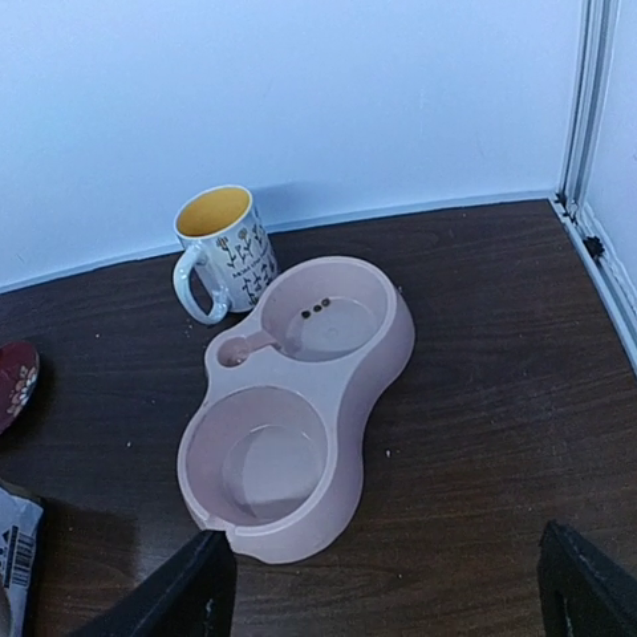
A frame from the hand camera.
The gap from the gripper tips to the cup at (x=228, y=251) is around 379 mm.
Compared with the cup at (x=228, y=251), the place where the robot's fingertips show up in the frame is lower.
